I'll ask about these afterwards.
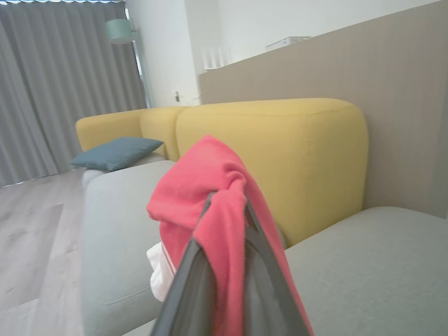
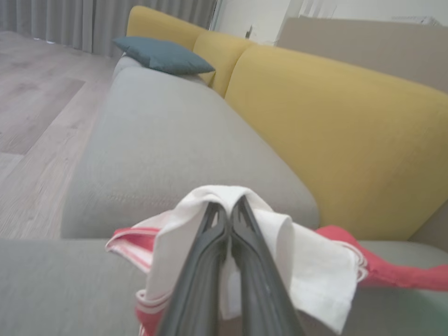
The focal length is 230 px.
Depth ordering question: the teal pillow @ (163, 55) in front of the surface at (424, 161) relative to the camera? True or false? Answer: False
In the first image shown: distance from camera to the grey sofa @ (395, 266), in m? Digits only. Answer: 0.414
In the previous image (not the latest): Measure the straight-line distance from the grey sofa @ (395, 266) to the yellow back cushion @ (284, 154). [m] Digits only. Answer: 0.374
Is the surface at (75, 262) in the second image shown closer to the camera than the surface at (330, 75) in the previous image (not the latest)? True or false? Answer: True
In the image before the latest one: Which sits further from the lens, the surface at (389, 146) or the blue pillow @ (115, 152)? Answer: blue pillow @ (115, 152)
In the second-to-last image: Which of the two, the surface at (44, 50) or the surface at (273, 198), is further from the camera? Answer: surface at (44, 50)
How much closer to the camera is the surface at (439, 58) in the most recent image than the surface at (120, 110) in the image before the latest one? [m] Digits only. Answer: 2.673
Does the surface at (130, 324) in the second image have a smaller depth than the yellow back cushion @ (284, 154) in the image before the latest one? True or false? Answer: True
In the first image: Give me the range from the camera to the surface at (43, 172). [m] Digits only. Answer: 3.010
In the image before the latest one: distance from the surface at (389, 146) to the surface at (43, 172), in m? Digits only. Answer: 3.727
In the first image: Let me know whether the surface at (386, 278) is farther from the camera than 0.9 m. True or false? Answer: False
